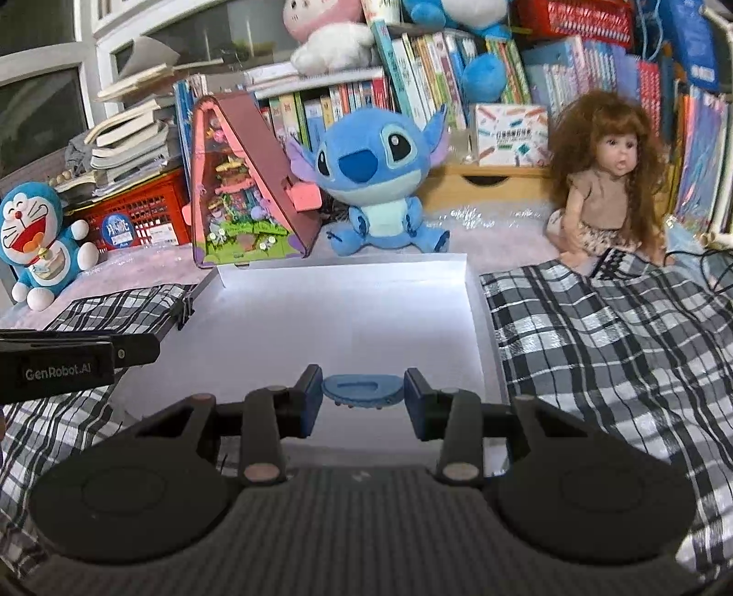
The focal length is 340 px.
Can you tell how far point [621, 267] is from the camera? About 336 mm.
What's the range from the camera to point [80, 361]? About 100 mm.
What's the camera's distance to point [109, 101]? About 442 mm.
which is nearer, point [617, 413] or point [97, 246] Point [617, 413].
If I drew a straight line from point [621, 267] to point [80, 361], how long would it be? About 499 mm.
